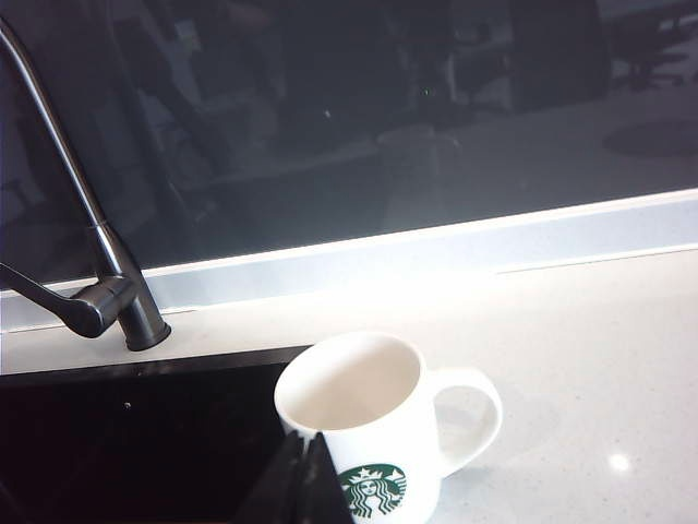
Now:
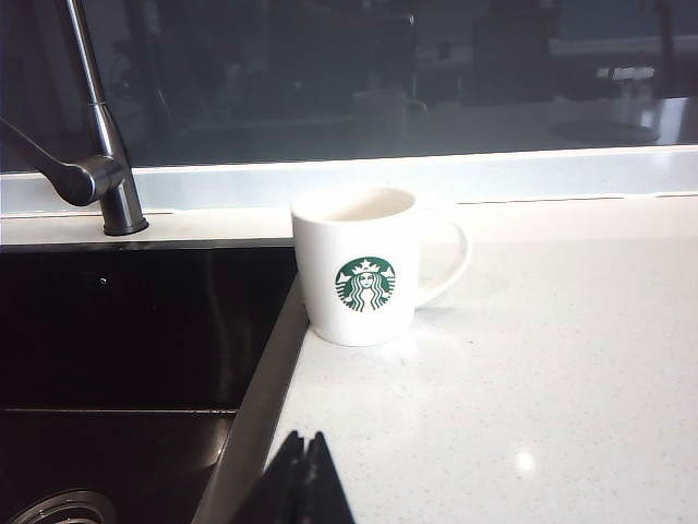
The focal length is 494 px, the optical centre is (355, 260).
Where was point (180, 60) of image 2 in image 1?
[179, 159]
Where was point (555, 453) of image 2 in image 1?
out of view
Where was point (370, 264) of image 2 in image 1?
[370, 472]
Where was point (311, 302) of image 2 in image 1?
hidden
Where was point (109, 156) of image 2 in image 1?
[118, 276]
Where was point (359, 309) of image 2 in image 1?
[366, 515]
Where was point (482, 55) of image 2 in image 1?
[506, 109]
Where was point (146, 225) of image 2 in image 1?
[168, 331]
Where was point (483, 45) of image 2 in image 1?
[505, 98]
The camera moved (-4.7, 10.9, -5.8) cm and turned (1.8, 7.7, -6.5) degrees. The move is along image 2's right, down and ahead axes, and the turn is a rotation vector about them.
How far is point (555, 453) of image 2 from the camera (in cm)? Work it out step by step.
Same point in image 1: out of view, so can't triangulate
Depth ≈ 23.4 cm
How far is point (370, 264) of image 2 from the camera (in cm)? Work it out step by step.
Same point in image 1: (370, 472)
Lens distortion: small
Corrected for the turn = (370, 472) rotated by (-1.8, -7.7, 6.5) degrees = (278, 489)
Parallax in y = 489 − 264 = 225 px
Pixels from centre = 489 − 260 = 229 px
Depth = (focal length × move down − pixels from centre × move ahead) / parallax = (494 × 10.9 − 229 × (-5.8)) / 225 = (5384.6 − (-1328.2)) / 225 = 6712.8 / 225 = 29.8 cm
